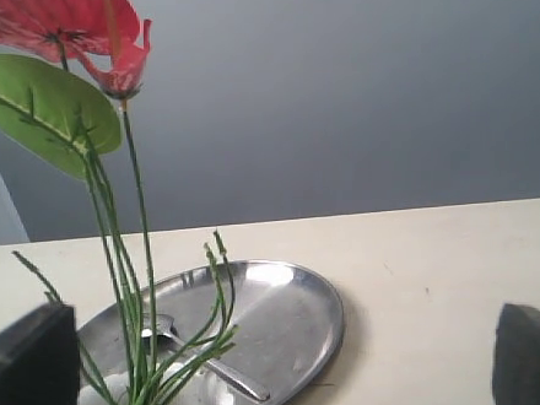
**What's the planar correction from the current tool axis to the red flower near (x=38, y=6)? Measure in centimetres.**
left 13.4 / up 4.7

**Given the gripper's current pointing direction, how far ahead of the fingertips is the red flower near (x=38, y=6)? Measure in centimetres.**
24.4

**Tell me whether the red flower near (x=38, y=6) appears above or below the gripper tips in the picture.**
above

